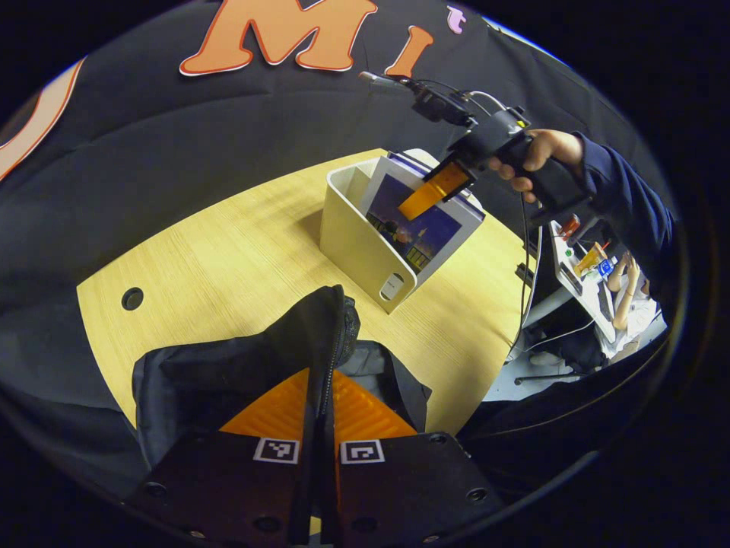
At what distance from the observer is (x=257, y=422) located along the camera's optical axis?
0.243 ft

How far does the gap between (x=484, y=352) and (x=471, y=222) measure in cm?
33.7

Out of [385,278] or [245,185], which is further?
[245,185]

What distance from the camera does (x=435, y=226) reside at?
306 millimetres

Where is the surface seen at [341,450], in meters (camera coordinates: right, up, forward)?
(-0.004, -0.065, 0.059)

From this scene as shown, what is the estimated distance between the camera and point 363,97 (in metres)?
0.505

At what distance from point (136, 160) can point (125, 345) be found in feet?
1.230

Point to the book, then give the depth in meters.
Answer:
(417, 221), 0.317 meters

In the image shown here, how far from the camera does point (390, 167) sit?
29.0 centimetres

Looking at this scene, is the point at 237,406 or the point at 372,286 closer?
the point at 237,406

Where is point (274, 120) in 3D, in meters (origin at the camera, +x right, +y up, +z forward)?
(-0.173, 0.379, 0.397)

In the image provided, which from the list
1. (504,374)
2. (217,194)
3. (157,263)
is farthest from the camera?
(504,374)

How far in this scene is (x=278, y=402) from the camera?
0.092 m

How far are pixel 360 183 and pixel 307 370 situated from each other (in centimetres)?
37.8

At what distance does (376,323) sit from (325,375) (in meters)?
0.313

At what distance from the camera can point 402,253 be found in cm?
36.4

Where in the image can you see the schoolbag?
(258, 365)

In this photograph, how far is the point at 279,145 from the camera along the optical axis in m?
0.480

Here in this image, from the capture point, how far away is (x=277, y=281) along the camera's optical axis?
416mm
